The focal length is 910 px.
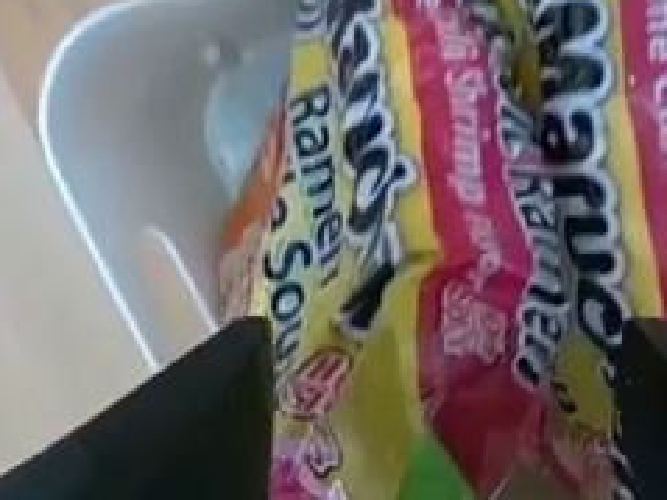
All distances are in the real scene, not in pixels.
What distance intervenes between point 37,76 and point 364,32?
0.149 meters

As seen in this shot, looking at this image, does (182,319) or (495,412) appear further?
(182,319)

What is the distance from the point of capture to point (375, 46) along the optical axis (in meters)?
0.133

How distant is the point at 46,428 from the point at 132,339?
0.039 meters

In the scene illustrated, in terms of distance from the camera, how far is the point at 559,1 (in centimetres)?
13.1

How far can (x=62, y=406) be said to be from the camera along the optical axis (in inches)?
10.58

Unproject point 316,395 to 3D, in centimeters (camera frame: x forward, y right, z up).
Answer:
(12.2, -0.2, -1.9)

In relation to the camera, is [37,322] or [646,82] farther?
[37,322]

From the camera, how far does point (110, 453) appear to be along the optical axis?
0.237ft

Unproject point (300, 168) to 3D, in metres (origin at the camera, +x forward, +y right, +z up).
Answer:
(0.143, -0.005, 0.013)

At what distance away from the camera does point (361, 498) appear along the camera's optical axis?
11.6cm

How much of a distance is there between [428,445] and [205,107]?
0.512ft

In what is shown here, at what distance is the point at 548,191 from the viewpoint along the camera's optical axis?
0.431 feet

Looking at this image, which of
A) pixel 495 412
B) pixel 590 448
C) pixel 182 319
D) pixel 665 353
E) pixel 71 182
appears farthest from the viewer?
pixel 182 319

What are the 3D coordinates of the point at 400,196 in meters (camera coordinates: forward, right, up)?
(0.121, 0.009, 0.007)

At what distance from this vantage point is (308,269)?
5.30 inches

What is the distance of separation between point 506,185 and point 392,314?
26 millimetres

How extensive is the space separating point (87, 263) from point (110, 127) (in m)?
0.074

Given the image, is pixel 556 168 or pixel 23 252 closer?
pixel 556 168

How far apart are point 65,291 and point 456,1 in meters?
0.166

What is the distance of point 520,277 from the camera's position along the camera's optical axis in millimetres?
122

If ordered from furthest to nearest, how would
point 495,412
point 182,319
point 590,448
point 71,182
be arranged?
point 182,319, point 71,182, point 590,448, point 495,412

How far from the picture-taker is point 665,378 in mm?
90
